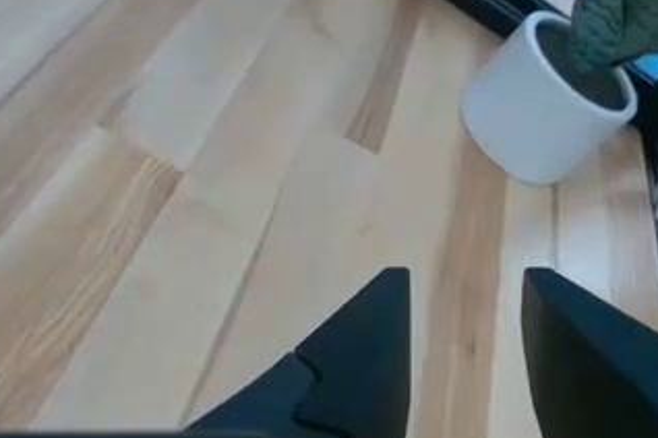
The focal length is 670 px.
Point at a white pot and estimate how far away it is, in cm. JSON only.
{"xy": [555, 100], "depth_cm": 40.9}
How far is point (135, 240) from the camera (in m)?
0.273
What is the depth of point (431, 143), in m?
0.422
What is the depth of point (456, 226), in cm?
38.9
